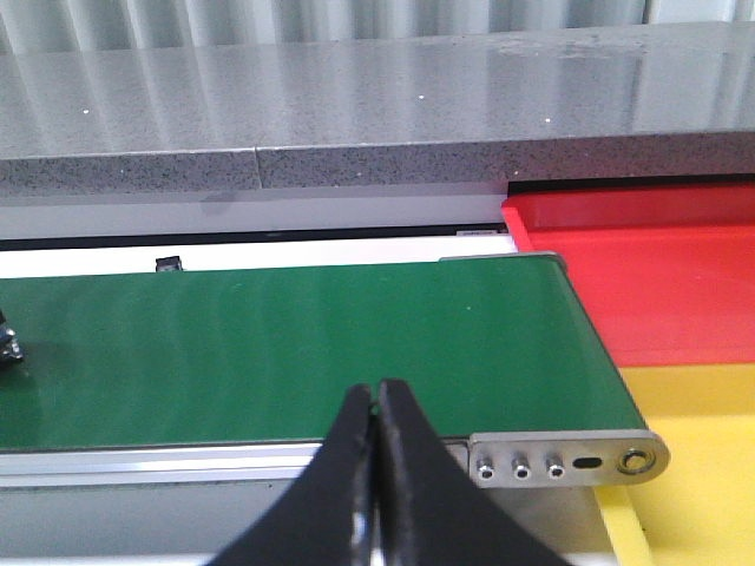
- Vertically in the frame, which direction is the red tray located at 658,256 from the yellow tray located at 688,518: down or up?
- up
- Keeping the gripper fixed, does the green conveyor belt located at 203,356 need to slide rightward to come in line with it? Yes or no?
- yes
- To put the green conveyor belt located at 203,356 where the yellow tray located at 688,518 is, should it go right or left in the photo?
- right
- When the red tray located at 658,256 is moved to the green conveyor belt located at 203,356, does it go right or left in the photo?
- left
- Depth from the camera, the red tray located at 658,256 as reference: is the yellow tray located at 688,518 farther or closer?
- closer
